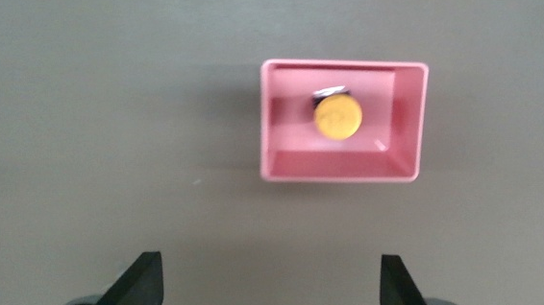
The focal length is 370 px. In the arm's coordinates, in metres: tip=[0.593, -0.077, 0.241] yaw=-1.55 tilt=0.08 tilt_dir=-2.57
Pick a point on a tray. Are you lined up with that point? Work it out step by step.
Tray: pixel (279, 167)
Where the gripper would land: (277, 143)
Error right in the image ~ 0.002 m
Error up in the image ~ -0.014 m
Image right, in the arm's axes = (cos(yaw), sin(yaw)) = (cos(-1.55), sin(-1.55)) = (0.021, -1.000)
Image up, in the arm's axes = (-sin(yaw), cos(yaw)) = (1.000, 0.021)
Move = error right * image right + error up * image up = 0.002 * (0.021, -1.000) + (-0.014) * (1.000, 0.021) = (-0.014, -0.002) m
Target = tip + move = (0.593, -0.077) + (-0.014, -0.002) = (0.579, -0.079) m
Distance to move = sqrt((-0.014)**2 + (-0.002)**2) = 0.014 m
Lined up (within 0.02 m)? 0.014 < 0.02, so yes
